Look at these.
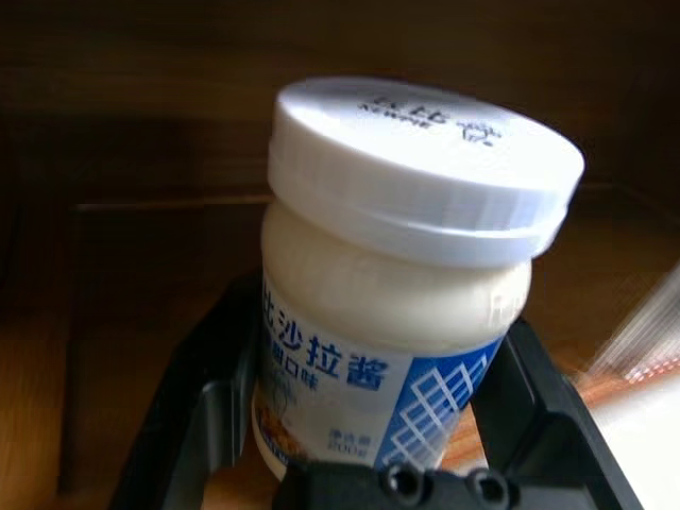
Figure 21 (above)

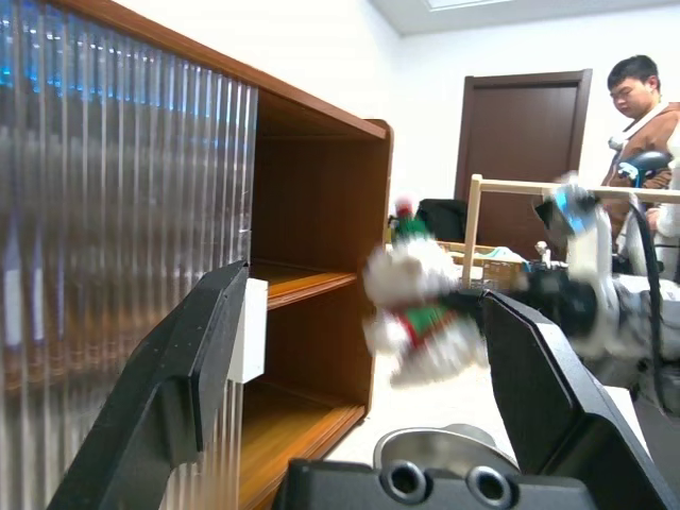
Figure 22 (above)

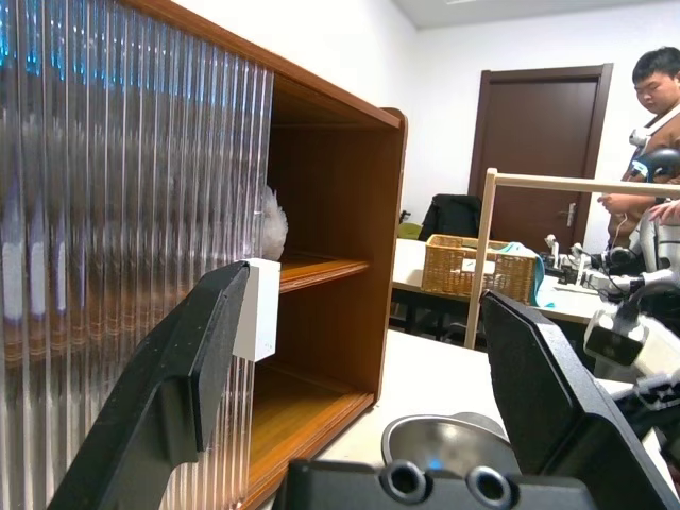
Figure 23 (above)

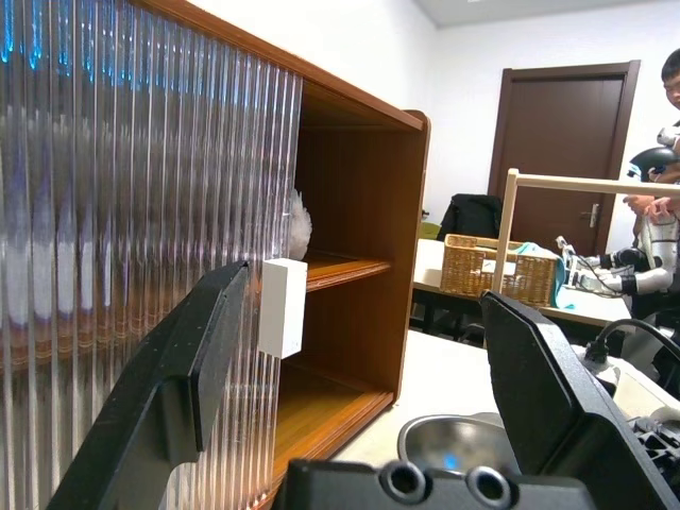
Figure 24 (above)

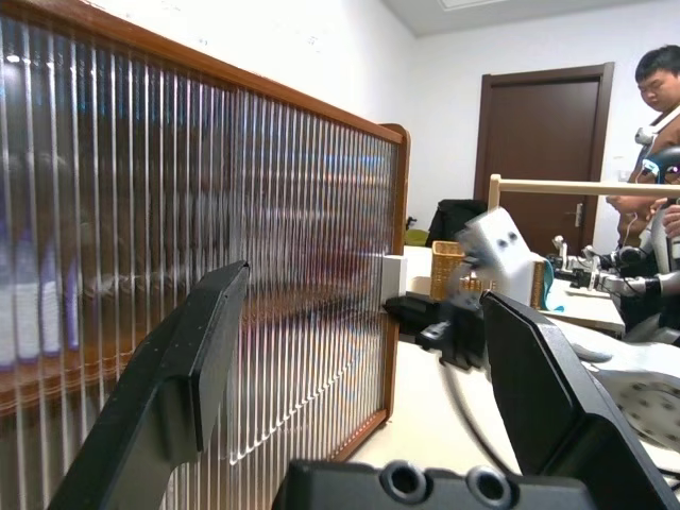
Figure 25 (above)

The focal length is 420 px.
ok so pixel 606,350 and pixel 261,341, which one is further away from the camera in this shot pixel 606,350
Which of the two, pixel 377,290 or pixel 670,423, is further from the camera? pixel 377,290
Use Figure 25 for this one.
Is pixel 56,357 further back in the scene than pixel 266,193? nope
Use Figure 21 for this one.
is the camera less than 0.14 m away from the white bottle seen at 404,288 yep
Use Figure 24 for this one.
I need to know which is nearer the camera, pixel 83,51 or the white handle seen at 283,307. pixel 83,51
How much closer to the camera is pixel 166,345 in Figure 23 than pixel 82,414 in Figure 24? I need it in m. 0.104 m
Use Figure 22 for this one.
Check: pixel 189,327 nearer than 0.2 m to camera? yep
